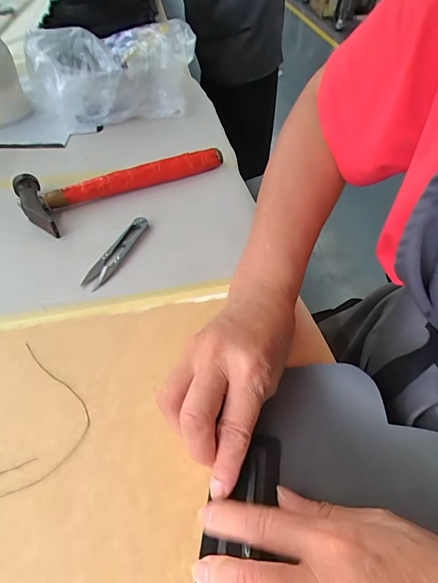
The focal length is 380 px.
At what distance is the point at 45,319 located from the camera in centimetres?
33.8

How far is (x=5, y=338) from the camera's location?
325mm

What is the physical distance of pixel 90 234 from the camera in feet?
1.341

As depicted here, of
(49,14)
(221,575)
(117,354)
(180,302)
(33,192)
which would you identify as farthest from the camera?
(49,14)

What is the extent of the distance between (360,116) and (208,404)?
0.246m

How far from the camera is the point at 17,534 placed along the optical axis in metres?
0.233

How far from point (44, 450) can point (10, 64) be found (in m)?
0.525

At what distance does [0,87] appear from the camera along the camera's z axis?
0.536 meters

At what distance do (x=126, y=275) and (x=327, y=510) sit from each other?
256mm

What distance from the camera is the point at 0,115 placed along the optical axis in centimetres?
54.7

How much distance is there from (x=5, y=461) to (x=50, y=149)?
41.6 centimetres

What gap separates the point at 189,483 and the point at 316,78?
364 millimetres

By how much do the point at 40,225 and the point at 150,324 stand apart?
0.601ft

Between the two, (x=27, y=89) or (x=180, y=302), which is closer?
(x=180, y=302)

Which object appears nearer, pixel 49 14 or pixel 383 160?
pixel 383 160

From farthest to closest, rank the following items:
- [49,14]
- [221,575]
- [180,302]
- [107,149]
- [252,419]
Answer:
[49,14] > [107,149] > [180,302] > [252,419] > [221,575]

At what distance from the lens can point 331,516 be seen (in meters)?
0.211

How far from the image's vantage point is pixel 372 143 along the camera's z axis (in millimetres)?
295

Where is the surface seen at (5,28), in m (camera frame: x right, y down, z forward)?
(-0.501, -0.619, 0.893)

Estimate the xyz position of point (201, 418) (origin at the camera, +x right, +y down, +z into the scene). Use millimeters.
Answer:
(-10, 76, 226)

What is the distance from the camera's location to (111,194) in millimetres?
447

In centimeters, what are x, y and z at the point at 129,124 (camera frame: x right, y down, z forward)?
(-13.3, -24.8, 56.3)

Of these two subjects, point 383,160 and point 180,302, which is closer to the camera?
point 383,160
